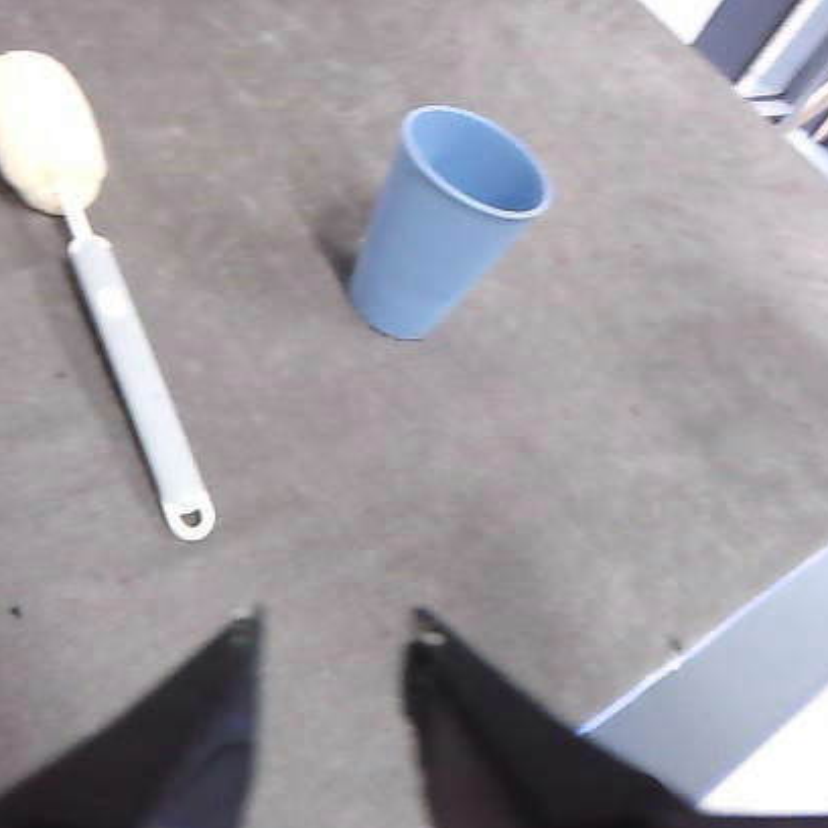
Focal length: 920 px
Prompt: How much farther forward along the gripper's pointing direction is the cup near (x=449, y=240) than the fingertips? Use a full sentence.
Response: The cup near (x=449, y=240) lies ahead of the gripper tips, along the gripper axis, by 37.0 cm.

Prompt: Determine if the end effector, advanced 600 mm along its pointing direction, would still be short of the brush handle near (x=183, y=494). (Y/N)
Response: N.

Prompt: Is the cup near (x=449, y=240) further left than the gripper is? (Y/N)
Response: N.

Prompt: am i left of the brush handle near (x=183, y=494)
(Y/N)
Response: N.

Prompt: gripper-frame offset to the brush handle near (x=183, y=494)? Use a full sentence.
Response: In the gripper's own frame, the offset from the fingertips to the brush handle near (x=183, y=494) is 6.7 cm left, 8.4 cm down and 26.1 cm forward.

